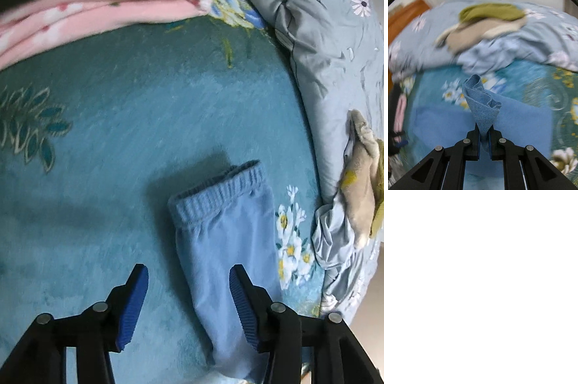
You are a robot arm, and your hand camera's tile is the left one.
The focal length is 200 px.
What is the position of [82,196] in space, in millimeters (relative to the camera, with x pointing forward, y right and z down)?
(132, -80, 2)

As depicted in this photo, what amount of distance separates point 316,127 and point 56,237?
13.79 inches

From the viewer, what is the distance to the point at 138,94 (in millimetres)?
147

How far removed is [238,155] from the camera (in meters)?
0.203

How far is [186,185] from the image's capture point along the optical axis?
17.6 centimetres

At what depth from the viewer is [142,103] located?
14.9cm

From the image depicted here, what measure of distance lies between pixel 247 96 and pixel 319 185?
21.5cm

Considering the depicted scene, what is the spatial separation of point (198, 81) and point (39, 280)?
8.72 inches

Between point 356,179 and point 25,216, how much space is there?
0.459 metres

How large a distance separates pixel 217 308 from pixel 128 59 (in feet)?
0.853

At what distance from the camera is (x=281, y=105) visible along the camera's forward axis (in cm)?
23.5

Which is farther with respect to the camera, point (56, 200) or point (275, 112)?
point (275, 112)

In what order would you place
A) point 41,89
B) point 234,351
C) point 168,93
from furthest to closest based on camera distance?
1. point 234,351
2. point 168,93
3. point 41,89

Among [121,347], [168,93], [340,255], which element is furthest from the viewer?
[340,255]

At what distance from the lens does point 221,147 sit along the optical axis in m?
0.192

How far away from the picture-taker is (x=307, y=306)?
38.2 centimetres

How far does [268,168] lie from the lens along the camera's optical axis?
229mm

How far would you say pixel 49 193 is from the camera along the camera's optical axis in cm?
11.9

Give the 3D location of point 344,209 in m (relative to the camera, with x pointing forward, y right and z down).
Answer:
(0.308, 0.293, 0.025)

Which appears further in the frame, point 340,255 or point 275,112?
point 340,255

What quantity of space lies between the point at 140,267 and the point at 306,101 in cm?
31.2

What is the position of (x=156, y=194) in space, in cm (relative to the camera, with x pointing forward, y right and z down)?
(16.2, -2.9, 0.2)

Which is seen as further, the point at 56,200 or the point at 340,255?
the point at 340,255
